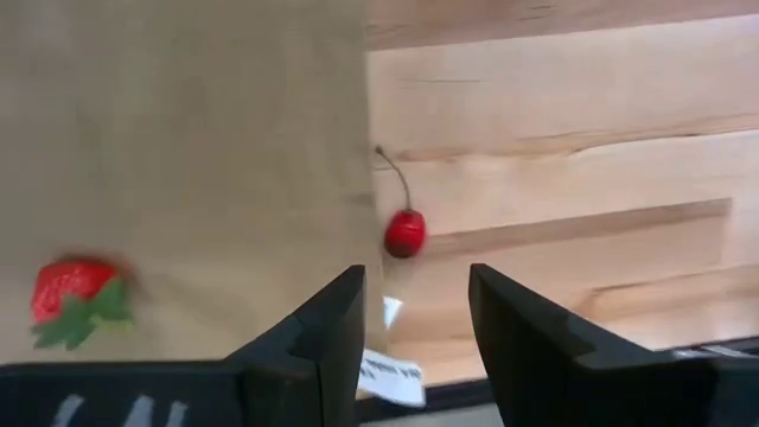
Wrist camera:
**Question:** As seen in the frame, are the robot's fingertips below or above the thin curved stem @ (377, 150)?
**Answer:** The robot's fingertips appear below the thin curved stem @ (377, 150) in the frame.

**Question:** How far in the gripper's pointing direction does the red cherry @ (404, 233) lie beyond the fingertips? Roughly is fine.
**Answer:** 7 cm or so.

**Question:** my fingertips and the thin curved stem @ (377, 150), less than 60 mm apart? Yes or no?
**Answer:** No.

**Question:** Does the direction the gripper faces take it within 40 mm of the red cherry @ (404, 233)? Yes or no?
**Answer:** Yes.

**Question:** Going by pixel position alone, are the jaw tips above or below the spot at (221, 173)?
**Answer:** The jaw tips appear below the spot at (221, 173) in the camera image.

